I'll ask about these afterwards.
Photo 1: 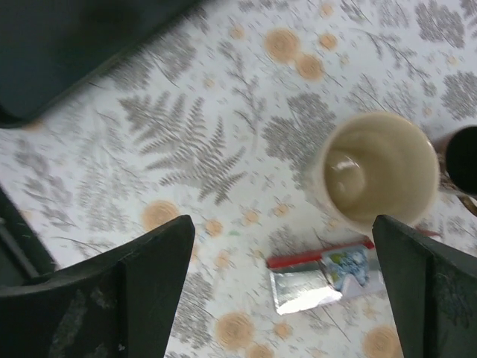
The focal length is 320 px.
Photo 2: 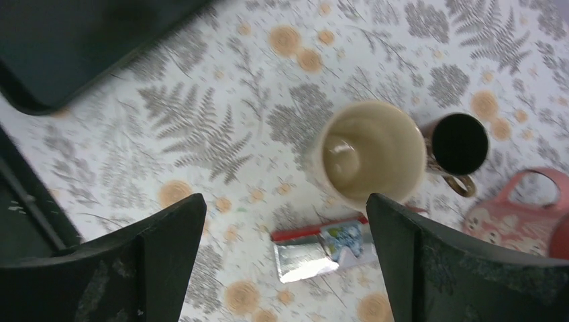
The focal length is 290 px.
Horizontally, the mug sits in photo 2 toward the right.
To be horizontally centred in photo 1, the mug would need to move left.
